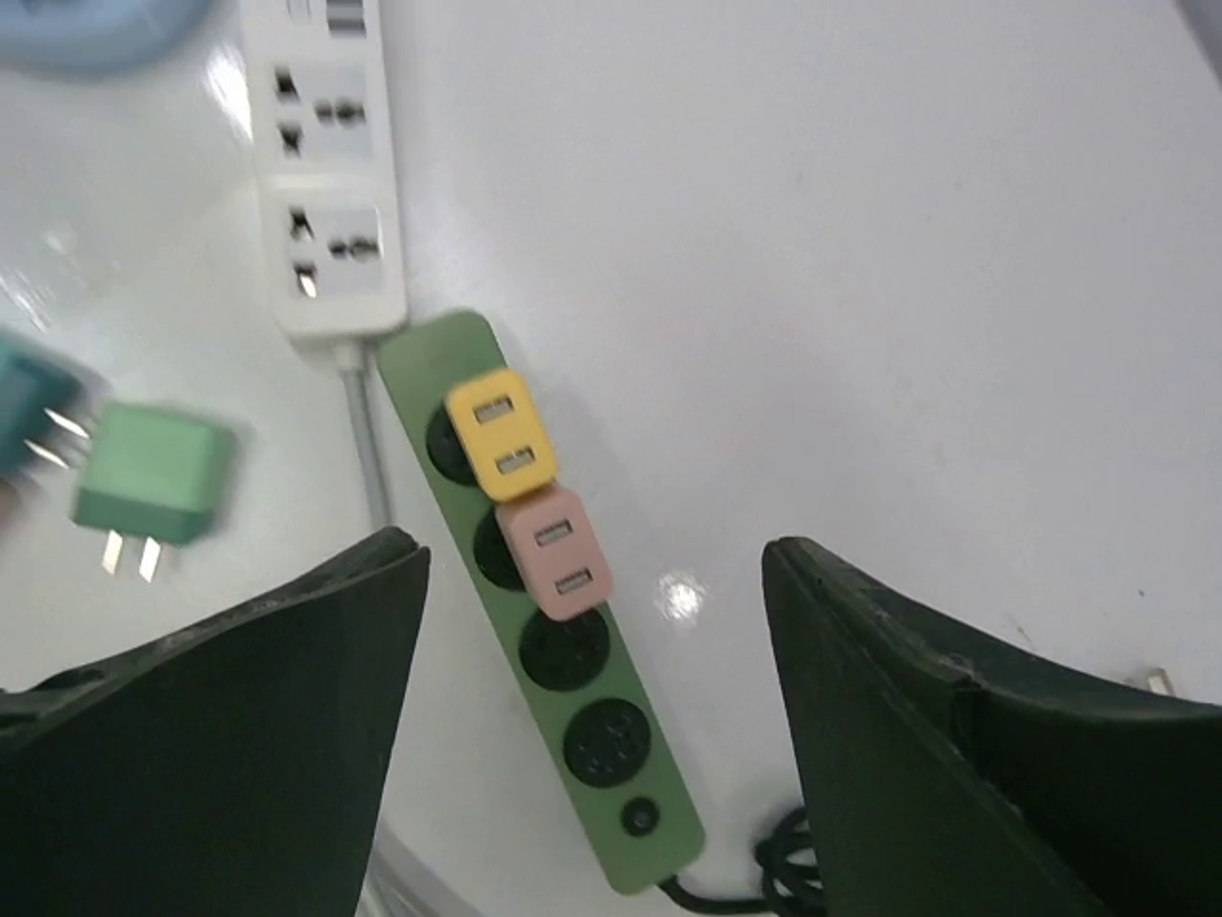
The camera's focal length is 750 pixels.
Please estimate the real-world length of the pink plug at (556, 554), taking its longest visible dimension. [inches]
About 1.7 in, I think.
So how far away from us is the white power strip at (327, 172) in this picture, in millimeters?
269 mm from the camera.
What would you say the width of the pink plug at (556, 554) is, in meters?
0.027 m, roughly.
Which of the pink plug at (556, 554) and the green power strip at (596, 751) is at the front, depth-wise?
The pink plug, it seems.
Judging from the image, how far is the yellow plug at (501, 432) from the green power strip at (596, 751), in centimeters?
The distance is about 14.3 cm.
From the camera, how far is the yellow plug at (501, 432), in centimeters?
It's roughly 24.1 cm from the lens.
